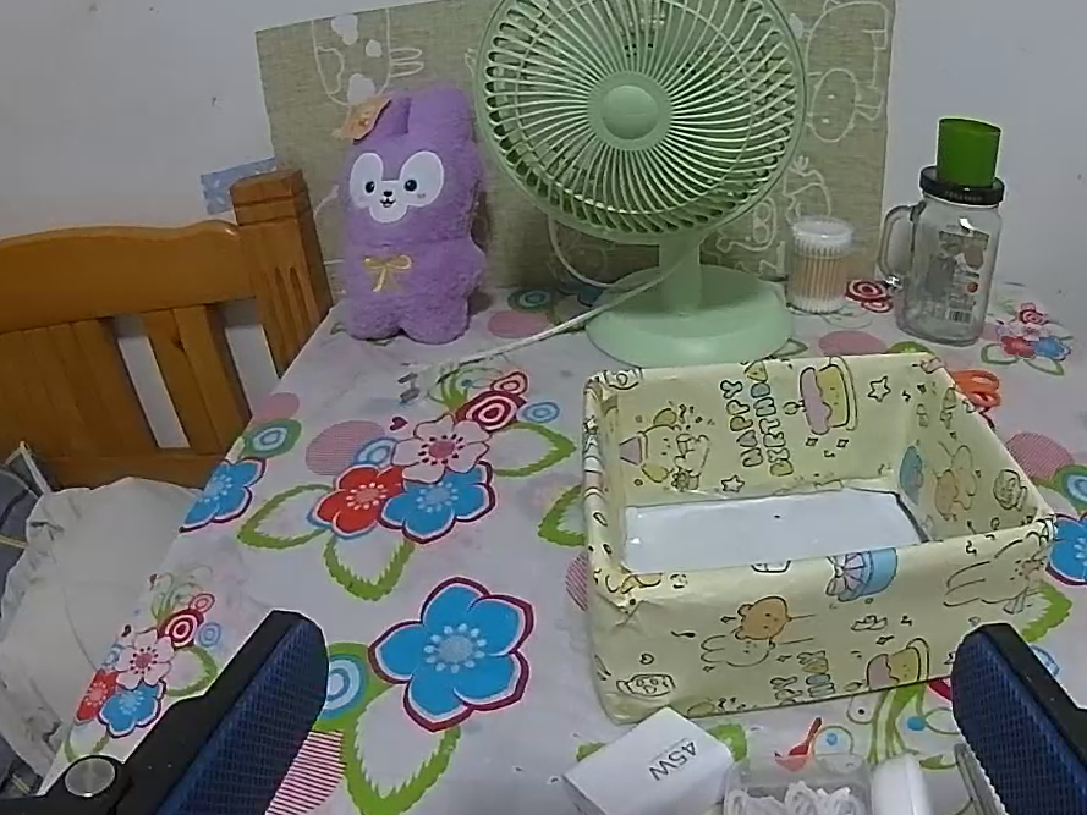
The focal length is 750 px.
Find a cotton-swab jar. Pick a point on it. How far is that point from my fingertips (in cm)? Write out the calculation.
Where the fingertips would meet: pixel (632, 598), depth ≈ 13.1 cm
Cotton-swab jar: pixel (821, 241), depth ≈ 63.5 cm
Forward = object depth − fingertip depth = 63.5 − 13.1 = 50.4 cm
Right of the fingertips ≈ 16.4 cm
Down from the fingertips ≈ -17.6 cm
Total distance = √(forward² + right² + down²) = √(50.4² + 16.4² + (-17.6)²) = 55.8 cm
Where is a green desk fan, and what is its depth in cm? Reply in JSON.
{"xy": [637, 70], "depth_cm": 42.6}
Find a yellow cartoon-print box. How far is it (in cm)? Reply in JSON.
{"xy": [739, 638], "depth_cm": 28.4}
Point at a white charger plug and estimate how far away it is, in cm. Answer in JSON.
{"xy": [651, 781], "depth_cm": 27.1}
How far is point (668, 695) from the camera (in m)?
0.307
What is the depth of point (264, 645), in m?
0.095
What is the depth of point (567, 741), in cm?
31.7
